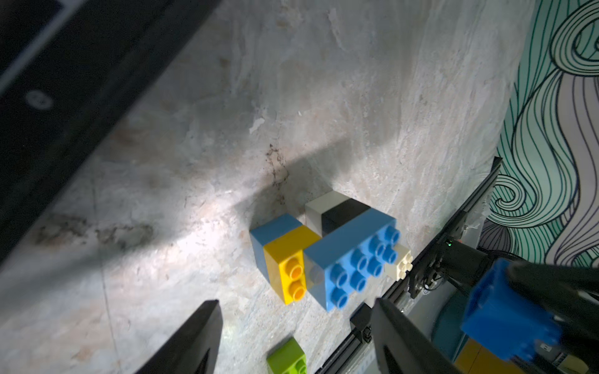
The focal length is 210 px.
Prompt: The point at [51, 215] — depth in cm? Answer in JSON.
Response: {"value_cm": 8.4}

Prompt: What's the z-distance of the dark blue square brick at [508, 320] from the camera in cm? Answer in JSON.
Response: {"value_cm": 10.1}

Prompt: ok so the point at [193, 41] and the point at [220, 224], which one is further away from the camera in this shot
Answer in JSON.
Response: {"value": "point at [220, 224]"}

